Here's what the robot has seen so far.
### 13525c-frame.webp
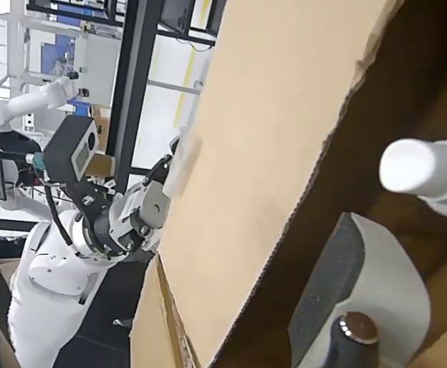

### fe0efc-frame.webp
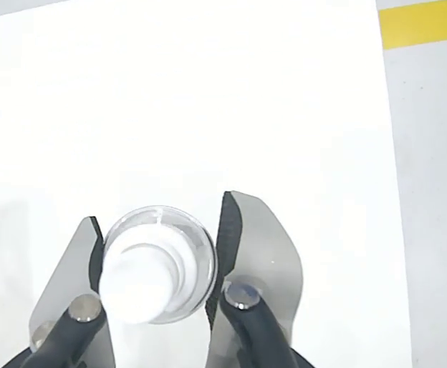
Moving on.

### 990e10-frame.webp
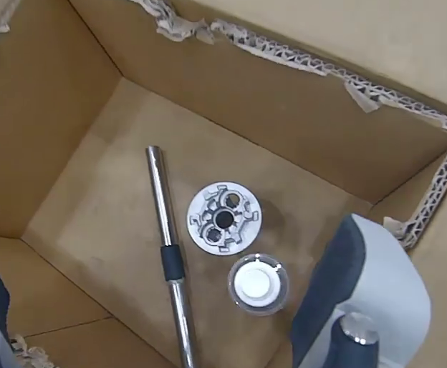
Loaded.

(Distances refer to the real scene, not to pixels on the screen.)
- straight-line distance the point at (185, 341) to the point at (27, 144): 23.6 cm
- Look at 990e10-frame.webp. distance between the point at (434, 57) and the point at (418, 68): 0.9 cm
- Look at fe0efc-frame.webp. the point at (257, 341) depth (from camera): 7.5 cm
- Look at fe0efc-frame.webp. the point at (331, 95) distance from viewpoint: 21.8 cm
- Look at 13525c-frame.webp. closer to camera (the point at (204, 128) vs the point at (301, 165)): The point at (301, 165)
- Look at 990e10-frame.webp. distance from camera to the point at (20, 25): 25.5 cm
